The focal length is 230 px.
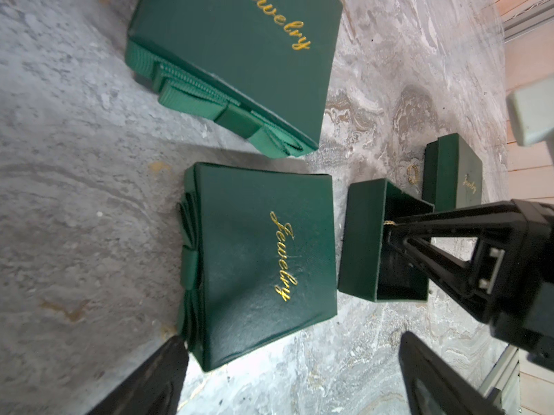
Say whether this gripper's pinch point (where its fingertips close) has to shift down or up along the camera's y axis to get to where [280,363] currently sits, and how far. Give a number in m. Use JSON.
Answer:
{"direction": "down", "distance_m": 0.038}

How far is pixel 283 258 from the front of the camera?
12.0 cm

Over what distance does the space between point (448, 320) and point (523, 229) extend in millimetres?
231

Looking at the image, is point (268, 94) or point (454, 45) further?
point (454, 45)

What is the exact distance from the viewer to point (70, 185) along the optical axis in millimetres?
94

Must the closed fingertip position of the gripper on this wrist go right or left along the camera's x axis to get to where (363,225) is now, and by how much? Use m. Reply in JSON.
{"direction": "right", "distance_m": 0.057}

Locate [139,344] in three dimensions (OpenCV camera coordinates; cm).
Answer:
(-5.9, 5.5, 10.3)

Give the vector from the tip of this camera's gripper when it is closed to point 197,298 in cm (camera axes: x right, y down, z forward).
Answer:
(-4.0, -1.6, 0.8)

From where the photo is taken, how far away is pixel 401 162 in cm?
23.3

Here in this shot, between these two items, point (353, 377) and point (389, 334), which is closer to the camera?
point (353, 377)

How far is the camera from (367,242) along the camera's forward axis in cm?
16.1

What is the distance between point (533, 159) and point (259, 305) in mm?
747

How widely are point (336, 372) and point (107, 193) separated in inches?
7.05

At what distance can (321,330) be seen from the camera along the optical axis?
16.2cm

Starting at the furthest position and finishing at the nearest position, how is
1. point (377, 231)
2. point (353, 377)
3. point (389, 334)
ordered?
point (389, 334)
point (353, 377)
point (377, 231)

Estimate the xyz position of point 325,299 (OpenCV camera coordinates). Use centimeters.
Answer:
(3.0, 5.2, 13.6)

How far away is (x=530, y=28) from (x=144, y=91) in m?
0.841

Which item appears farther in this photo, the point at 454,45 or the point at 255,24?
the point at 454,45

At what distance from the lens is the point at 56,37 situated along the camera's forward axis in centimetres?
9.4

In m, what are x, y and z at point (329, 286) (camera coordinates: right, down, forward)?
(0.032, 0.045, 0.139)

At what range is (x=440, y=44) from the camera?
299 millimetres

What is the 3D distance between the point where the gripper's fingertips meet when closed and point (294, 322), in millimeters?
30

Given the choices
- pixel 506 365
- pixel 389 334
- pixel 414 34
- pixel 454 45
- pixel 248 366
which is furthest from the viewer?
pixel 506 365

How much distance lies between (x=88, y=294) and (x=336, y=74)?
0.196m

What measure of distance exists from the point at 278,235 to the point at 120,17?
11.2 centimetres

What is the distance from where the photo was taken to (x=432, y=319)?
26.1cm

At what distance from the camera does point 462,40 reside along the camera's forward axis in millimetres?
351
